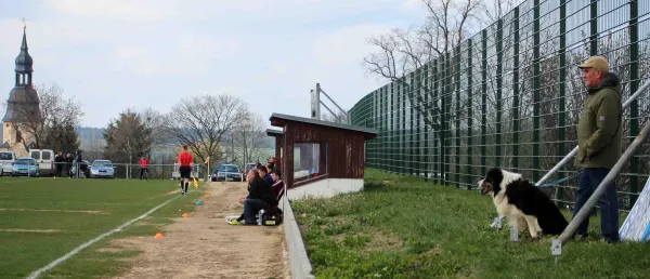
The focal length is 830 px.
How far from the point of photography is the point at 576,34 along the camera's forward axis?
13.9m

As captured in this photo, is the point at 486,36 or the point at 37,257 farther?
the point at 486,36

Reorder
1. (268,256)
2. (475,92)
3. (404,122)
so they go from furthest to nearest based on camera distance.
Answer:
(404,122) > (475,92) > (268,256)

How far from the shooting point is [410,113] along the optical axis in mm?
29828

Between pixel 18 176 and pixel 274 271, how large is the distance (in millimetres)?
46139

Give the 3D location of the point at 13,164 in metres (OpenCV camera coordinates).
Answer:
(-20.55, 1.68, 54.72)

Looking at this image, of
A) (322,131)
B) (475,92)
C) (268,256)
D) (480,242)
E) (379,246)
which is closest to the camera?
(480,242)

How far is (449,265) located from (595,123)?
6.63ft

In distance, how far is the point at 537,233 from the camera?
29.6 ft

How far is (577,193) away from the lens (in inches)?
337

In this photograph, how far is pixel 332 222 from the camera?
14.7m

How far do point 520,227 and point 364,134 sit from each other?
17757 mm

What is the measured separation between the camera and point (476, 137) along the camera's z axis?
20.6 metres

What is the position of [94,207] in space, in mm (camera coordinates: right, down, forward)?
(-6147, 1808, 22141)

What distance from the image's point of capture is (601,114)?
791 cm

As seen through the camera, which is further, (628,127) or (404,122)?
(404,122)

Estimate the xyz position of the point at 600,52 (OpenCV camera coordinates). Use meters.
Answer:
(4.27, -1.35, 12.84)

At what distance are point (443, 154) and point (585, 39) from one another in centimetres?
1088

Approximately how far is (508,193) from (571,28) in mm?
5670

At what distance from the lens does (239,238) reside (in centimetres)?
1531

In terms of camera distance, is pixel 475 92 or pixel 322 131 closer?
pixel 475 92

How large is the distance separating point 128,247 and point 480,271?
753 centimetres

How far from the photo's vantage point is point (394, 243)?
1064cm
